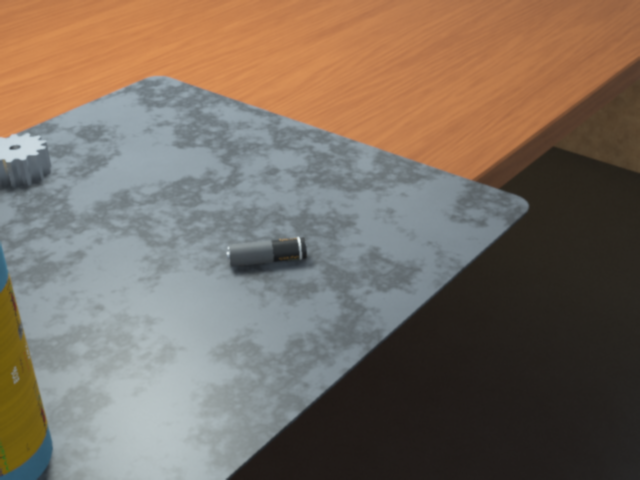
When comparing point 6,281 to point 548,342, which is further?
point 548,342

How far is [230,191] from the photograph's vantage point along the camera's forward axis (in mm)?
655

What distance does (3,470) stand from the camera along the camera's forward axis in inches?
16.10

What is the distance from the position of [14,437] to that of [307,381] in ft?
0.507

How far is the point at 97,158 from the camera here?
0.701 metres

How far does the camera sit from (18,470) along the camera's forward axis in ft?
1.362

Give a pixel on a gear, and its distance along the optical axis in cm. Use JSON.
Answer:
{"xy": [23, 160], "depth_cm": 65.5}

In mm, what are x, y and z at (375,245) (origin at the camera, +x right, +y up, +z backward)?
(37, -4, -592)

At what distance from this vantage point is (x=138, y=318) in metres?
0.530

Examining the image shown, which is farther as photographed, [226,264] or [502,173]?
[502,173]

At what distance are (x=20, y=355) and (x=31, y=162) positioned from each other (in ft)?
0.986

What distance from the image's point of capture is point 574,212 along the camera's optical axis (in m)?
1.773

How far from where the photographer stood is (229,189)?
657 millimetres

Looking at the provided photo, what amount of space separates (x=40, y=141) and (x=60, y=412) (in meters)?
0.282

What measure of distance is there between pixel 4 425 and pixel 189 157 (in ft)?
1.112

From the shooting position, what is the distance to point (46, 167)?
2.224 feet

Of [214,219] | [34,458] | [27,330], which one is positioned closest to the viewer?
[34,458]

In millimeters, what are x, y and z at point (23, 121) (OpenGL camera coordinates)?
(-257, 103, -765)
